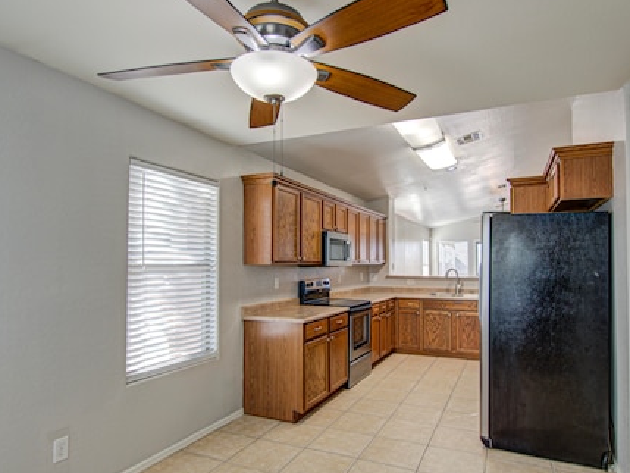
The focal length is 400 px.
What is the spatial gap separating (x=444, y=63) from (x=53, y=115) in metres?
2.13

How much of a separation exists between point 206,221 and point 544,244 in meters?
2.60

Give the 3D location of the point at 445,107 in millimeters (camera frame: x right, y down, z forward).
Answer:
(881, -854, 2652)

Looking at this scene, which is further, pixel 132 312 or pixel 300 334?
pixel 300 334

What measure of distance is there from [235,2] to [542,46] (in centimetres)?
145

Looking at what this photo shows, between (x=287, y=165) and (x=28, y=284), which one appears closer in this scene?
(x=28, y=284)

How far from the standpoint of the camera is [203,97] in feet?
8.52

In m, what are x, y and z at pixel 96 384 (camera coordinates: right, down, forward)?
(-1.30, 0.89, 2.41)

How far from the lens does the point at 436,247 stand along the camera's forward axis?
11.9 m

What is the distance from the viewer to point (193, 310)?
10.4 feet

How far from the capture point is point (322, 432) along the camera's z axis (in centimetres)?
311

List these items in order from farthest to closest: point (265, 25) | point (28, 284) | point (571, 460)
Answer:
point (571, 460), point (28, 284), point (265, 25)

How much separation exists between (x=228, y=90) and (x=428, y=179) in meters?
3.98

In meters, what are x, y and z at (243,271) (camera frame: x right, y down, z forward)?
(-0.65, 0.33, 3.69)

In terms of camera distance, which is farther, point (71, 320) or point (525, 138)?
point (525, 138)

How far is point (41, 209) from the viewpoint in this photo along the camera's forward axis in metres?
2.21

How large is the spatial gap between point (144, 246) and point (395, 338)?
406 centimetres

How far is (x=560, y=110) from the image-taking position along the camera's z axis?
11.5 feet

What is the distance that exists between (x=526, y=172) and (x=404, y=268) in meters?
3.41

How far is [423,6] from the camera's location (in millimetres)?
1197

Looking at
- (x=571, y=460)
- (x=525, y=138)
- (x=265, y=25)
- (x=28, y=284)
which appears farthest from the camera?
(x=525, y=138)

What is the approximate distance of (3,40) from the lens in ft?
6.65

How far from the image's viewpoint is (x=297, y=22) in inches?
56.7
